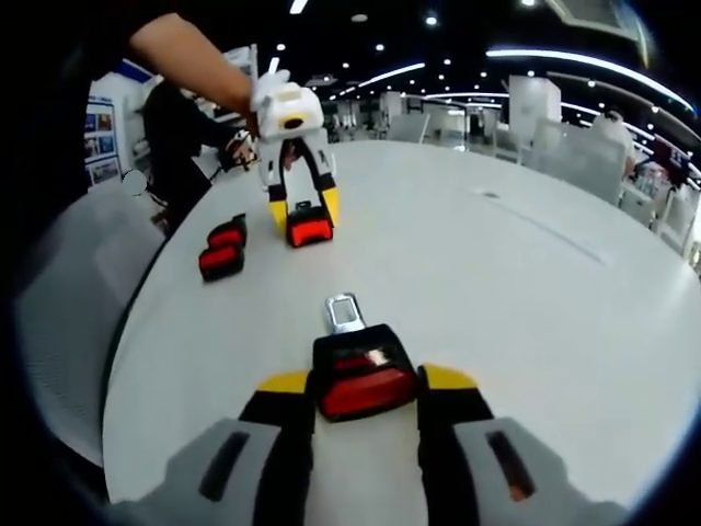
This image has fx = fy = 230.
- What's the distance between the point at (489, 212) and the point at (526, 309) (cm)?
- Around 21.4 cm
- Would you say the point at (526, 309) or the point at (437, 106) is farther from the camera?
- The point at (437, 106)
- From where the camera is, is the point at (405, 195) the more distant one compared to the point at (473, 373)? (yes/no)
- Yes
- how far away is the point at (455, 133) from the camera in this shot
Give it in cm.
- Around 459.0 cm
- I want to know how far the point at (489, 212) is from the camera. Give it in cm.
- Around 31.2 cm
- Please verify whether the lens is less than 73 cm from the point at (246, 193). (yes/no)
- Yes
